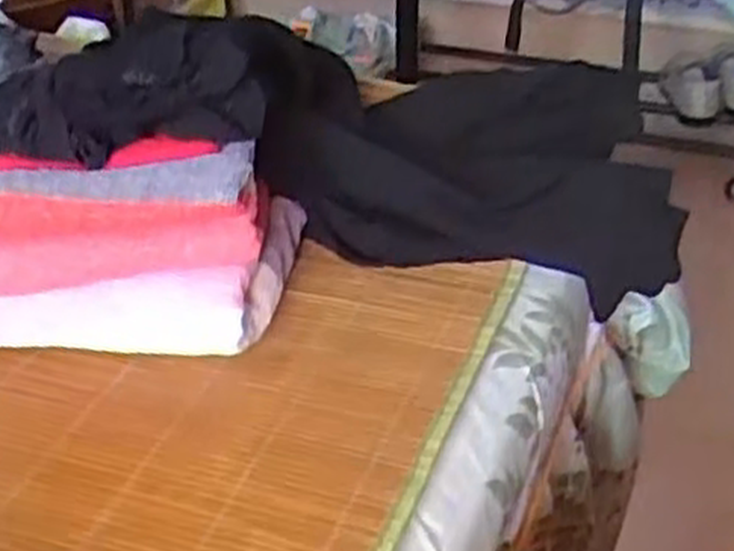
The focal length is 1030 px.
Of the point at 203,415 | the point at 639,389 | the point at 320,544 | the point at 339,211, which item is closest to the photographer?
the point at 320,544

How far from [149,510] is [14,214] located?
184mm

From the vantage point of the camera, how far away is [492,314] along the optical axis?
64.9 cm

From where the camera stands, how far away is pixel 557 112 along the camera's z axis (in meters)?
0.784

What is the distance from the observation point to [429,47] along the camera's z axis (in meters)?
2.115

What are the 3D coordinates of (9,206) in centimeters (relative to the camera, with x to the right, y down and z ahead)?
(-20.1, -3.9, 57.1)

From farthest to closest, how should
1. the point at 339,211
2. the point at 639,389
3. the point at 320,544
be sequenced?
the point at 639,389 > the point at 339,211 > the point at 320,544

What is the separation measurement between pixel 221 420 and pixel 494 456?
0.509 ft

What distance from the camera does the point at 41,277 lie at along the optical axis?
595 mm

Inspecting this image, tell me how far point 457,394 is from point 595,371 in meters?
0.234

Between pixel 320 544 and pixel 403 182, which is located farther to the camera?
pixel 403 182

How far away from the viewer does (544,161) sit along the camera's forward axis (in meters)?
0.743

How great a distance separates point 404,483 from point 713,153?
143.3cm

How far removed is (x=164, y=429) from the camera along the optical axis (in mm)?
574

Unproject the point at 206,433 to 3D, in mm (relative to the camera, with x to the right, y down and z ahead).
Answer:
(-90, 88, 568)

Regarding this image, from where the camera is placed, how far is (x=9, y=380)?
2.015 ft

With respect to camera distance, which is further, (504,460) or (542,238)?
(542,238)

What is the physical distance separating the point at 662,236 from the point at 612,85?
15.3 cm

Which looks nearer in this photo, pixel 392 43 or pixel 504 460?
pixel 504 460

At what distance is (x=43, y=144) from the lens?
0.573 metres

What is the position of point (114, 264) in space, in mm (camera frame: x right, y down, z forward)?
(-147, -7, 593)

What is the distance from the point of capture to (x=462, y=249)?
0.703m

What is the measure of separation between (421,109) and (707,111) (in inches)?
48.41
